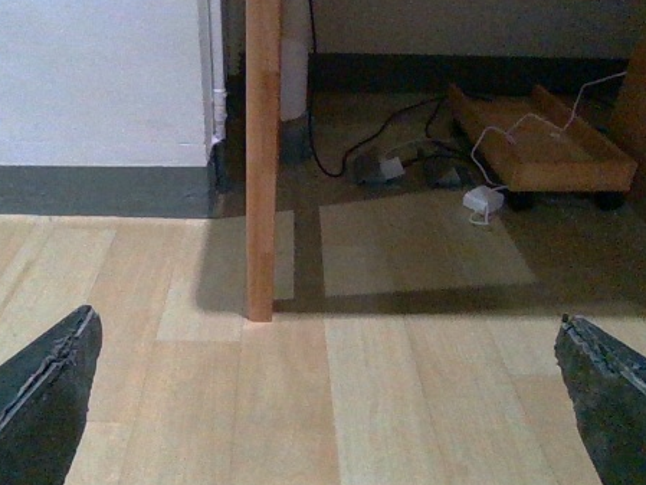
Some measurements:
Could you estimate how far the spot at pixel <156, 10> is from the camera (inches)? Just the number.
34
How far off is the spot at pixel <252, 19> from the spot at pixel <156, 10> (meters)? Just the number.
0.33
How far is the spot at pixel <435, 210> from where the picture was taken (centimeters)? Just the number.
116
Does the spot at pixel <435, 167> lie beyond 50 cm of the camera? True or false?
true
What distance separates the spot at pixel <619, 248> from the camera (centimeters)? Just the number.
109
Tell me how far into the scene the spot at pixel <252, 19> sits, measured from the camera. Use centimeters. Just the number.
62
